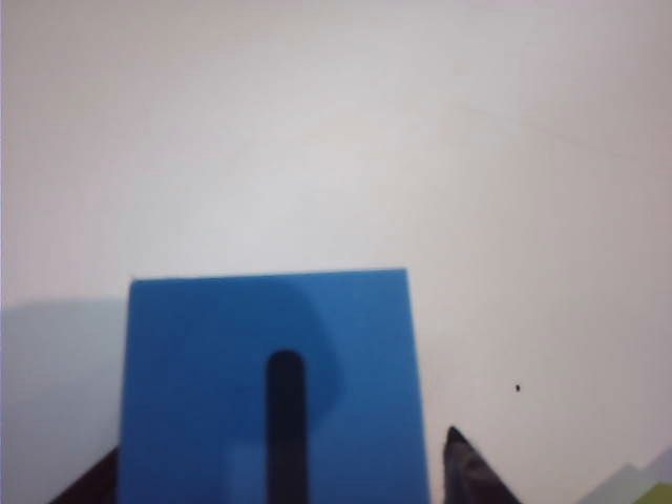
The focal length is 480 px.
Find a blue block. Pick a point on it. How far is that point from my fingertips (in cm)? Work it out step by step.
Where the fingertips would meet: pixel (298, 444), depth ≈ 9.5 cm
Blue block: pixel (204, 335), depth ≈ 7.9 cm
Forward = object depth − fingertip depth = 7.9 − 9.5 = -1.6 cm
Right of the fingertips ≈ -1.4 cm
Down from the fingertips ≈ -2.4 cm
Straight-line distance = √(forward² + right² + down²) = √((-1.6)² + (-1.4)² + (-2.4)²) = 3.2 cm
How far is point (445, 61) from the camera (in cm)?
16.5
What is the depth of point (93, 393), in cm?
12.0
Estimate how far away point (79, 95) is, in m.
0.14
